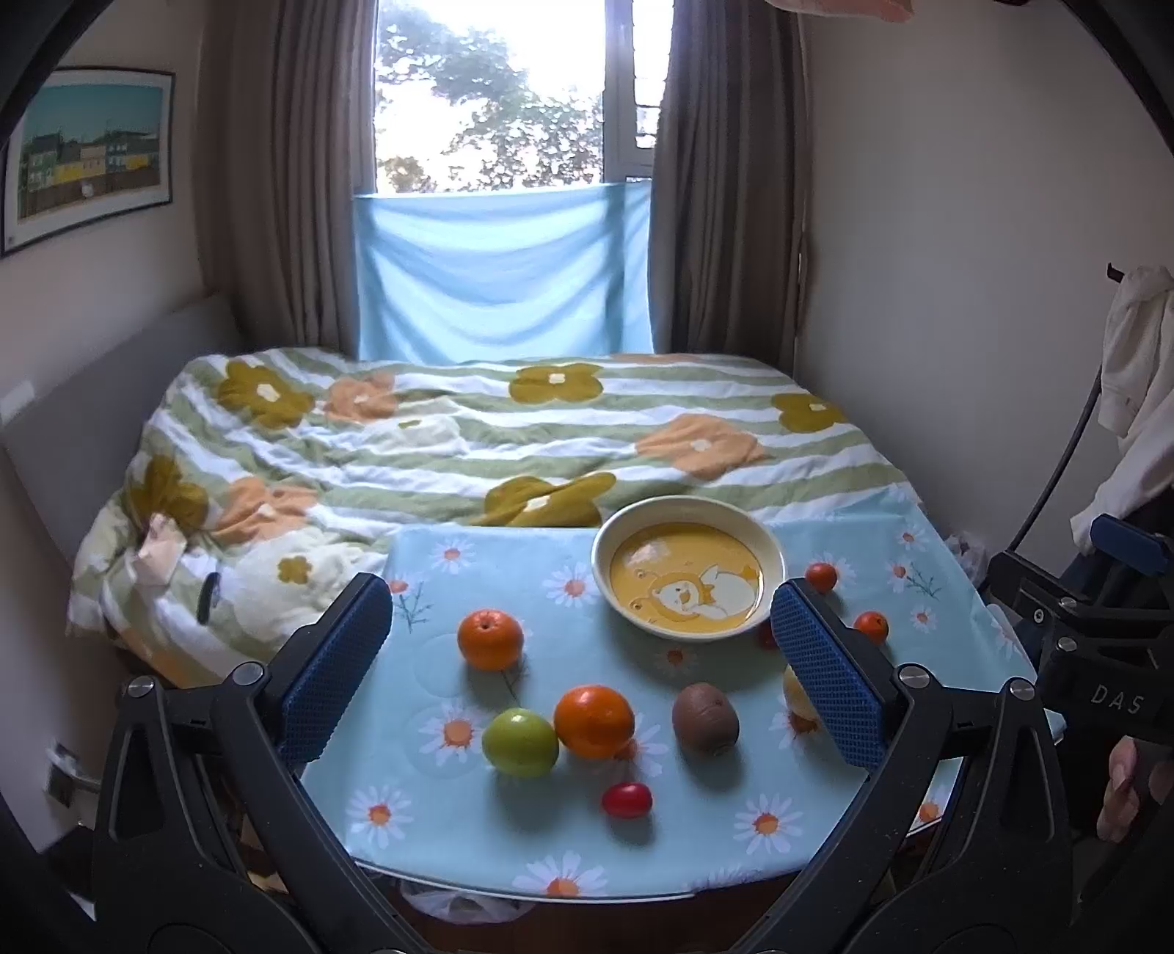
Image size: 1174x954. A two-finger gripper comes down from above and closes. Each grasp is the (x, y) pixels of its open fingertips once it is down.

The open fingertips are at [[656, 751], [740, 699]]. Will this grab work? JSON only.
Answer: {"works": true}

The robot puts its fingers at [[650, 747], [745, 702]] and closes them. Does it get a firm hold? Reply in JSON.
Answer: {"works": true}

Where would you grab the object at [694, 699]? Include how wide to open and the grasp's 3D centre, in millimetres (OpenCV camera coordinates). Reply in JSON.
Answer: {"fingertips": [[657, 721], [748, 730]], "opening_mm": 74, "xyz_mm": [93, 218, 298]}

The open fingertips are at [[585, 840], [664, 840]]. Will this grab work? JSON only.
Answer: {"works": false, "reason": "misses"}

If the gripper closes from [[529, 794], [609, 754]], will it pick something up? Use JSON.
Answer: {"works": false, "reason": "misses"}

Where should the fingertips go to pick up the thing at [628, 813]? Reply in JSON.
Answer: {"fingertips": [[588, 794], [663, 812]]}

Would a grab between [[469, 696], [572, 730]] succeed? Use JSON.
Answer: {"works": false, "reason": "finger_hits_object"}

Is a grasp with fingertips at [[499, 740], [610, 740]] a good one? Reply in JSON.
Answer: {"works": false, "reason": "too_narrow"}

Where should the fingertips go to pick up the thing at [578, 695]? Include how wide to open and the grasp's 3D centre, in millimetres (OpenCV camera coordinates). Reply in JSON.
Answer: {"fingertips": [[546, 701], [572, 775]], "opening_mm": 68, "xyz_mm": [-19, 213, 286]}

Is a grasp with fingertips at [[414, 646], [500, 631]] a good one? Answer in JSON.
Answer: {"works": false, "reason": "finger_hits_object"}

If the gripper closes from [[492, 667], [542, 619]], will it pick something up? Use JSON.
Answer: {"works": false, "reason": "slips"}

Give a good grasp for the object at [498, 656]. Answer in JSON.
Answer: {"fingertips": [[451, 658], [534, 637]]}

